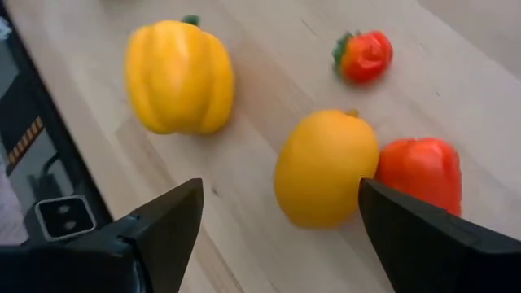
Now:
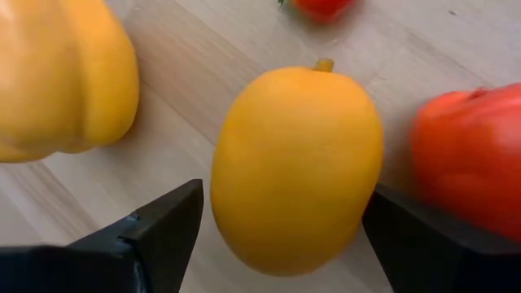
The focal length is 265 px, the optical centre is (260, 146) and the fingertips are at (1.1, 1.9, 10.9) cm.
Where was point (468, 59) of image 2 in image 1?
[441, 122]
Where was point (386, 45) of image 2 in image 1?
[395, 105]
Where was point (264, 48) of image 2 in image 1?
[318, 91]
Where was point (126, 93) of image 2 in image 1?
[230, 106]
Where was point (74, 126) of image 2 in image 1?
[198, 119]
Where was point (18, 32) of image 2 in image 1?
[188, 65]
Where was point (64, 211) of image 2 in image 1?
[155, 173]
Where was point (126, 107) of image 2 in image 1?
[225, 113]
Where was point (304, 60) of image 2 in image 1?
[342, 104]
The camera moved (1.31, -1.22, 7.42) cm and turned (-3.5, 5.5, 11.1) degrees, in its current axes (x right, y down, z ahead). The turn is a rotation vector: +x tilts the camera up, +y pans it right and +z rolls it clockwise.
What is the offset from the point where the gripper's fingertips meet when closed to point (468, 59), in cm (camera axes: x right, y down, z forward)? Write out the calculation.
Match in image 1: (441, 122)
Lens distortion: small
Without the rotation = (441, 122) rotated by (3.5, -5.5, -11.1) degrees = (399, 77)
Shift in x = 399 − 468 = -69 px
Pixels from centre = 399 − 260 = 139 px
Depth = (focal length × move right − pixels from centre × move ahead) / shift = (265 × 1.31 − 139 × 7.42) / (-69) = (347.15 − 1031.38) / (-69) = -684.23 / (-69) = 9.9 cm
Right of the camera = (x − centre x) × depth / focal length = (468 − 260) × 9.9 / 265 = 7.8 cm
Down from the camera = (y − centre y) × depth / focal length = (59 − 146) × 9.9 / 265 = -3.3 cm
Offset = (right, down, depth) − fingertips = (7.8, -3.3, 9.9) − (1.1, 1.9, 10.9) = (6.7, -5.2, -1.0) cm
Would closing now pinch that exact spot? no
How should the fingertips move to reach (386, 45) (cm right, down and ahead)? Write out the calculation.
Match in image 1: (395, 105)
Lens distortion: small
Without the rotation = (395, 105) rotated by (3.5, -5.5, -11.1) degrees = (355, 68)
Shift in x = 355 − 386 = -31 px
Pixels from centre = 355 − 260 = 95 px
Depth = (focal length × move right − pixels from centre × move ahead) / shift = (265 × 1.31 − 95 × 7.42) / (-31) = (347.15 − 704.9) / (-31) = -357.75 / (-31) = 11.5 cm
Right of the camera = (x − centre x) × depth / focal length = (386 − 260) × 11.5 / 265 = 5.5 cm
Down from the camera = (y − centre y) × depth / focal length = (45 − 146) × 11.5 / 265 = -4.4 cm
Offset = (right, down, depth) − fingertips = (5.5, -4.4, 11.5) − (1.1, 1.9, 10.9) = (4.4, -6.3, 0.6) cm
Would closing now pinch that exact spot? no
